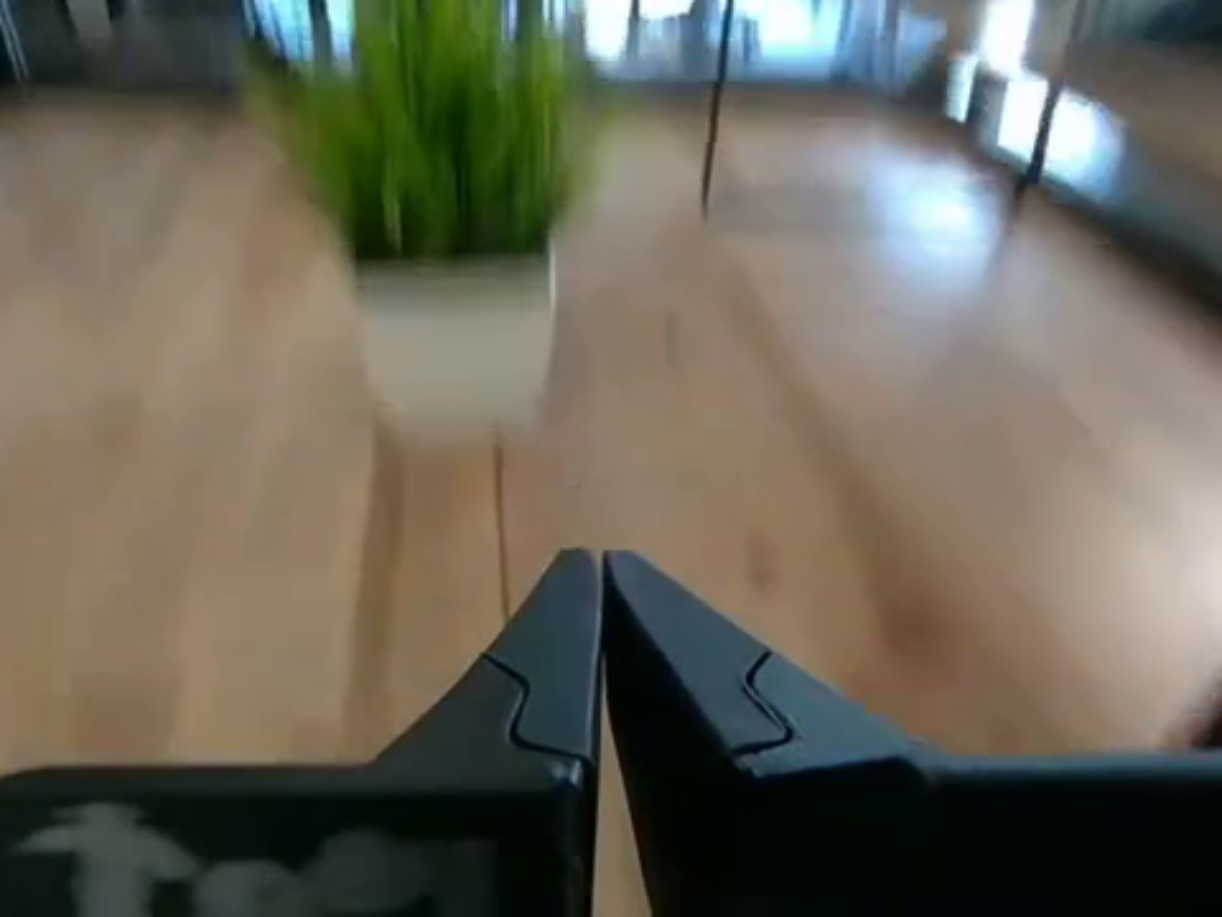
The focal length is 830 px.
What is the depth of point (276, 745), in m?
0.21
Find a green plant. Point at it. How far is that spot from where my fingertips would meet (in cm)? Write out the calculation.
Where the fingertips would meet: at (615, 593), depth ≈ 10.9 cm
Green plant: at (428, 123), depth ≈ 23.2 cm
Forward = object depth - fingertip depth = 23.2 - 10.9 = 12.3 cm
Right of the fingertips ≈ -4.0 cm
Down from the fingertips ≈ -11.0 cm
Distance = √(forward² + right² + down²) = √(12.3² + (-4.0)² + (-11.0)²) = 17.0 cm
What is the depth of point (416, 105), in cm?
23.2
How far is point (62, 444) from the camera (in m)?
0.31
